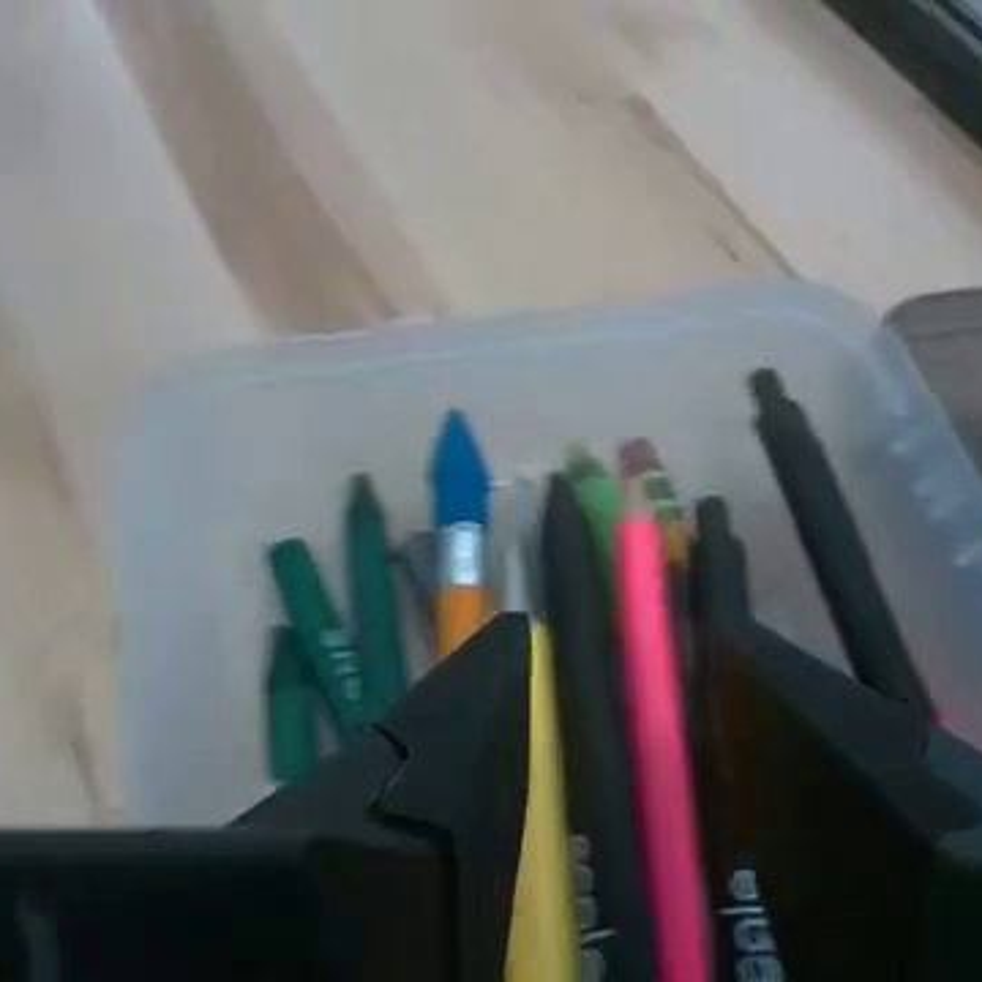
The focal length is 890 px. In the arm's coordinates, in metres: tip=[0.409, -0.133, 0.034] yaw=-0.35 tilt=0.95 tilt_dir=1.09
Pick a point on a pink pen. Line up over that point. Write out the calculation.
Pink pen: pixel (639, 680)
Going straight down, the gripper lands at: (587, 708)
Gap right in the picture ~ 0.008 m
Gap up in the picture ~ 0.005 m
Picture right, in the arm's axes = (cos(yaw), sin(yaw)) = (cos(-0.35), sin(-0.35)) = (0.939, -0.343)
Picture up, in the arm's axes = (-sin(yaw), cos(yaw)) = (0.343, 0.939)
Move = gap right * picture right + gap up * picture up = 0.008 * (0.939, -0.343) + 0.005 * (0.343, 0.939) = (0.009, 0.002) m
Target = tip + move = (0.409, -0.133) + (0.009, 0.002) = (0.418, -0.131) m
Distance to move = sqrt(0.009**2 + 0.002**2) = 0.009 m
Lined up to begin with (within 0.02 m)? 0.009 < 0.02, so yes
